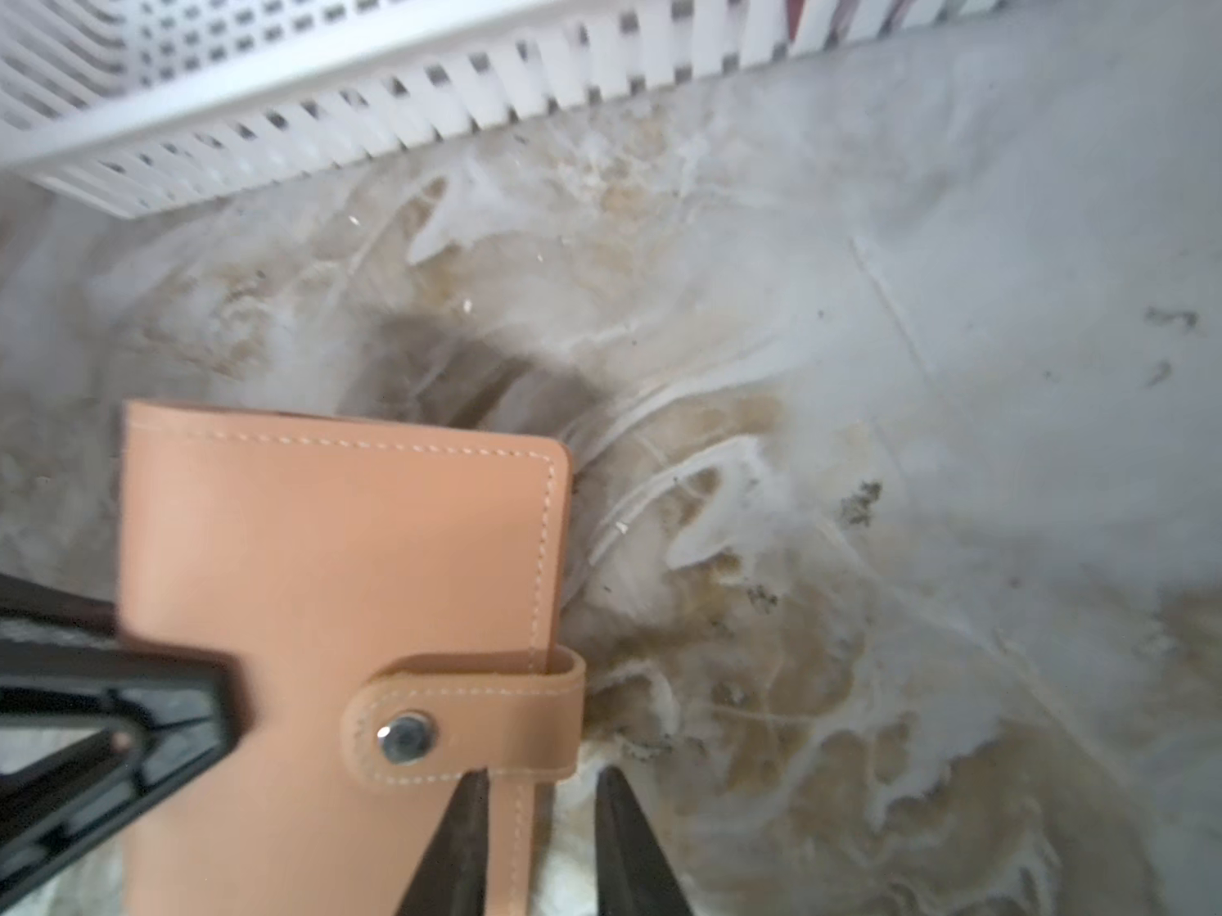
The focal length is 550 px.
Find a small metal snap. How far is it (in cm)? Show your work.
Position in the image: (403, 738)
Opposite edges: (381, 751), (434, 725)
Size in the image = √((434 - 381)² + (751 - 725)²) = 59 px
True size ≈ 1.0 cm
Distance = focal length × true size / size in the image = 550 × 1.0 / 59 = 9.3 cm
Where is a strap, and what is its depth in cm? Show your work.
Position in the image: (507, 721)
Opposite edges: (342, 723), (581, 713)
Size in the image = √((581 - 342)² + (723 - 713)²) = 239 px
True size ≈ 4.4 cm
Distance = focal length × true size / size in the image = 550 × 4.4 / 239 = 10.1 cm
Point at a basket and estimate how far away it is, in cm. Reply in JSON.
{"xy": [147, 107], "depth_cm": 11.1}
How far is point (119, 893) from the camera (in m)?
0.154
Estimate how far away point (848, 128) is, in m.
0.112
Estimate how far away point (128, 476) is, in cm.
9.2
